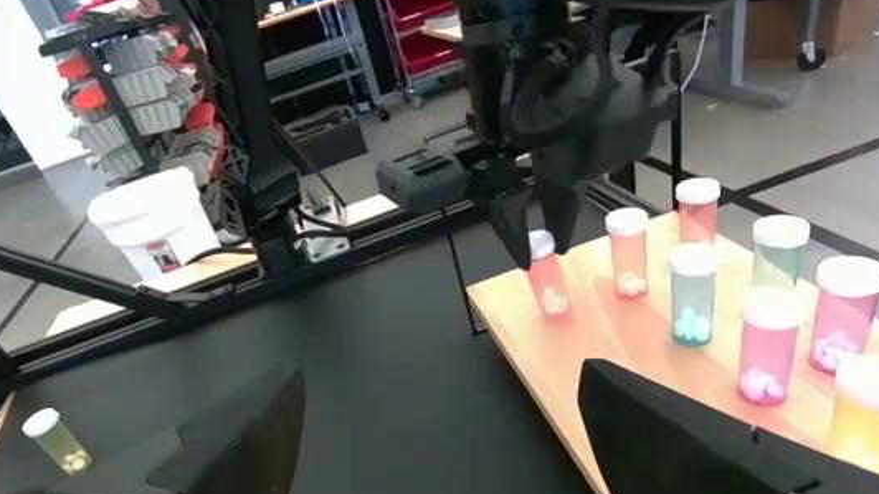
If an object at the centre and the white cap located at 851,276 were listed from right to left, would the white cap located at 851,276 be listed before or after the centre object?
before
Suppose a fan blew on the pink bottle located at 774,311 from the side that faces away from the centre of the picture. Which way would it get pushed, left or right?
left
To get the pink bottle located at 774,311 out of the picture by the shortest sideways route, do I slide it left or right?
right
